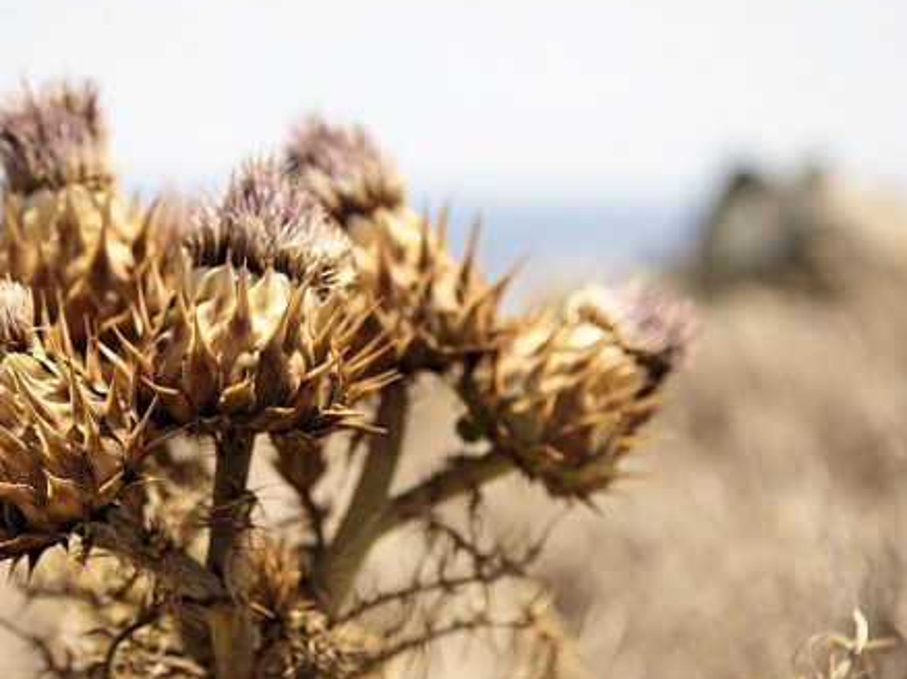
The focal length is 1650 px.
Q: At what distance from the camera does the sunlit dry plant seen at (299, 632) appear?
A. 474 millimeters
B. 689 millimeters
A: A.
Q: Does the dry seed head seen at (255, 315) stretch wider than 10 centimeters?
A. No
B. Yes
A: A.
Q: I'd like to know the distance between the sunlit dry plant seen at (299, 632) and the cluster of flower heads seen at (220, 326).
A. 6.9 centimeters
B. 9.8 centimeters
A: B.
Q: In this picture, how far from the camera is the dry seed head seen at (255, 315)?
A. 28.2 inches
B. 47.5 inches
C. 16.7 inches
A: C.
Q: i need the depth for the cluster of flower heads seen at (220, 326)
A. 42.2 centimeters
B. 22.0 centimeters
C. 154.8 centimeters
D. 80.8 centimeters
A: A.
